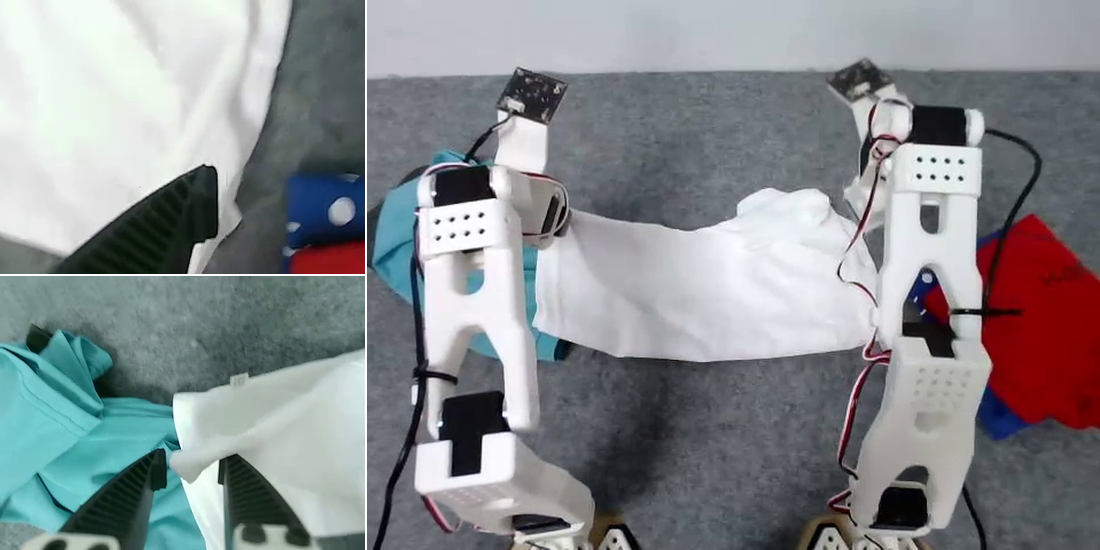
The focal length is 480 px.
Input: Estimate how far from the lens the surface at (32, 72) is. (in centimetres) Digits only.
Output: 20.4
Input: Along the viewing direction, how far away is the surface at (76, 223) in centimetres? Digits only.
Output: 22.8
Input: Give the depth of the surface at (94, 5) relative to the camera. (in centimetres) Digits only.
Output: 19.2
